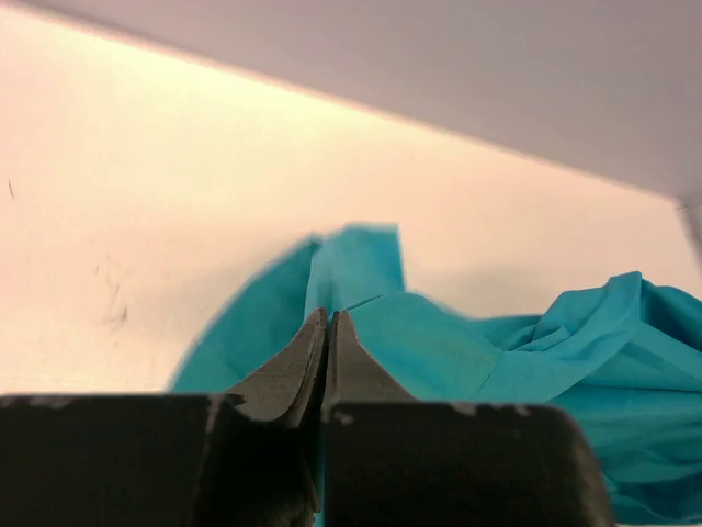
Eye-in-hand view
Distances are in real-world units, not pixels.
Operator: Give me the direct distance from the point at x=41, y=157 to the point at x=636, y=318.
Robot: 0.484 meters
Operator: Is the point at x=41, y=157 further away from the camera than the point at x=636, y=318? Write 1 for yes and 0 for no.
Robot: 1
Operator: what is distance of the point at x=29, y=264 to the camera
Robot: 0.332 meters
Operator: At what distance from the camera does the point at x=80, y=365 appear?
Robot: 0.319 meters
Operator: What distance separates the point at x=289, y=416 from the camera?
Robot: 0.061 meters
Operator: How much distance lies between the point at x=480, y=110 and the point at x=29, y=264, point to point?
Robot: 0.496 meters
